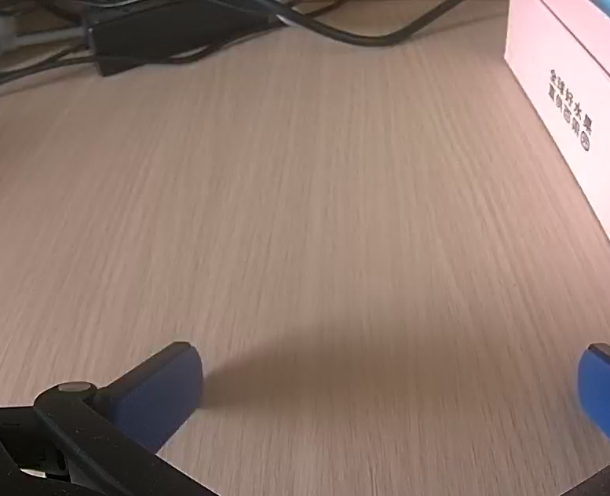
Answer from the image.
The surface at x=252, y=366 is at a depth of 16.3 cm.
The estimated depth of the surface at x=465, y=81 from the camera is 28.1 cm.
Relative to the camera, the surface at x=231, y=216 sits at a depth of 21.4 cm.
